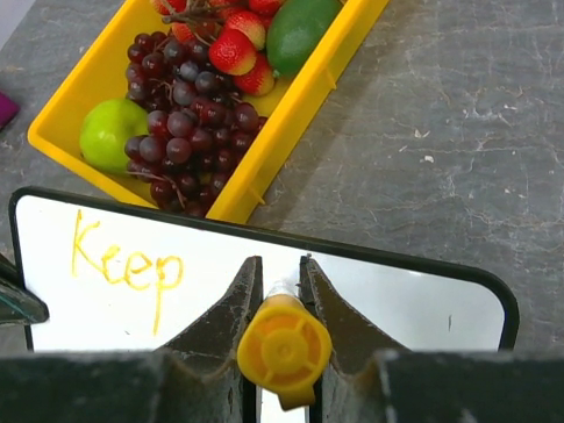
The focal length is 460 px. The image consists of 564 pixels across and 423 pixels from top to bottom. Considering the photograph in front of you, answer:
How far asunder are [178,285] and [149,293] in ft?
0.074

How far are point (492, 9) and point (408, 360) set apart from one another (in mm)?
451

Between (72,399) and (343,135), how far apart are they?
0.385 meters

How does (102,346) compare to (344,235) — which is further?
(344,235)

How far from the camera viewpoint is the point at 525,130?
35.1 centimetres

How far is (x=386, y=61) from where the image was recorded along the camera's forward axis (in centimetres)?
41.8

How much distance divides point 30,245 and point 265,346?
26.9cm

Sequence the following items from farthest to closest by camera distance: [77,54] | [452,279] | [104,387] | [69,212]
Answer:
[77,54] → [69,212] → [452,279] → [104,387]

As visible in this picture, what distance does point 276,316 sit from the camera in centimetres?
8.0

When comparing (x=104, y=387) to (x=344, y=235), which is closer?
(x=104, y=387)

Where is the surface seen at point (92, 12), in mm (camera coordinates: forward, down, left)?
(595, -261, 248)

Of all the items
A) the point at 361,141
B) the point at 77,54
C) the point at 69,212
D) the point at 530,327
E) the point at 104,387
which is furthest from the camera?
the point at 77,54

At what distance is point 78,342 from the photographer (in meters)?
0.300

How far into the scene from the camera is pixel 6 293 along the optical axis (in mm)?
297

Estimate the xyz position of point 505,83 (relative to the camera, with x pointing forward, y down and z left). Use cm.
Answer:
(37.2, -10.6, -18.5)

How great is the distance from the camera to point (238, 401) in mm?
70

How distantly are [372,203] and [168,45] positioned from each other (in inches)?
8.96

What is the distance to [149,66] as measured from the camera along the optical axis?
0.430 meters

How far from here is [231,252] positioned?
0.238m

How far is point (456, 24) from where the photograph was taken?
408 millimetres

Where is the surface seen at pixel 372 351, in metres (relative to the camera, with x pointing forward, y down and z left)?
(0.078, 0.024, -0.016)

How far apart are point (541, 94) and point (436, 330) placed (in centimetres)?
25.2

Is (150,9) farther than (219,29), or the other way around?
(150,9)
